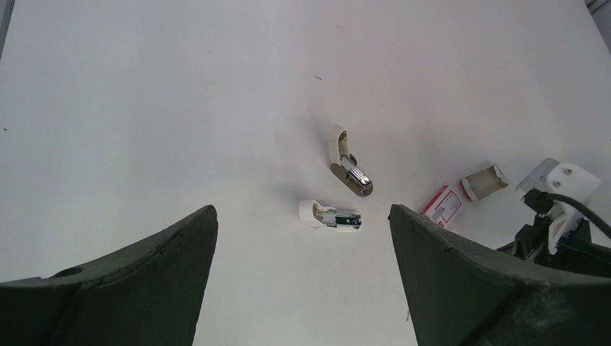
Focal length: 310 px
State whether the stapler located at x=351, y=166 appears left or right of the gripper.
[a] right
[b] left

[a] right

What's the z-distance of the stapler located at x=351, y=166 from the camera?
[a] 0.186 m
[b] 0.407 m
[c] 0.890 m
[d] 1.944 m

[b] 0.407 m

